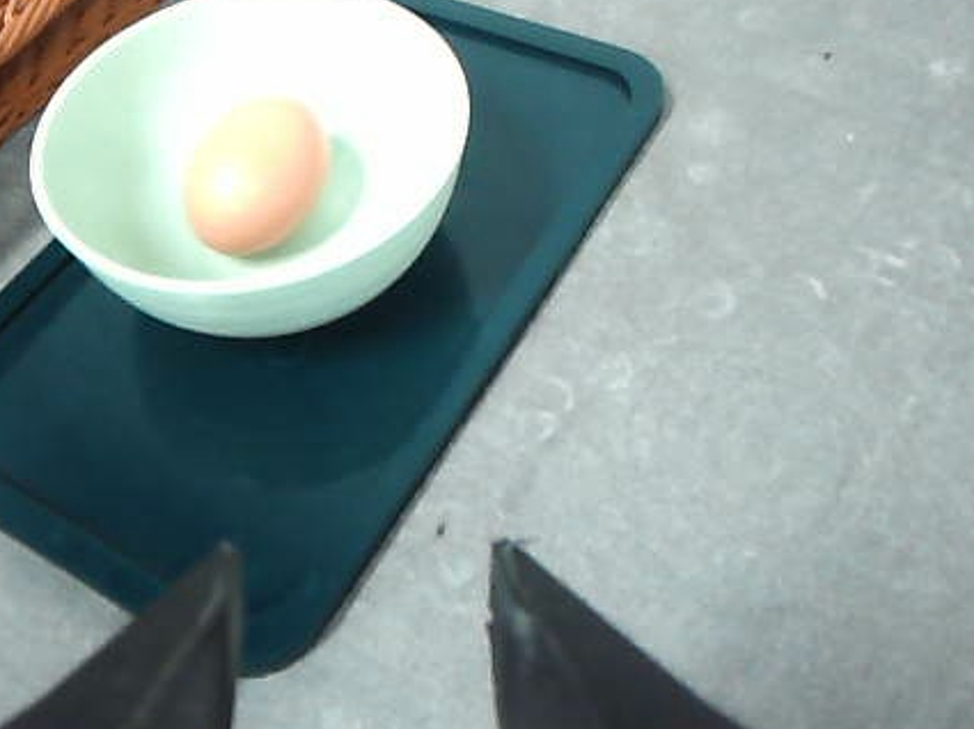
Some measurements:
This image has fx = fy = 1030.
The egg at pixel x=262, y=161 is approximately 4.5 centimetres in width.
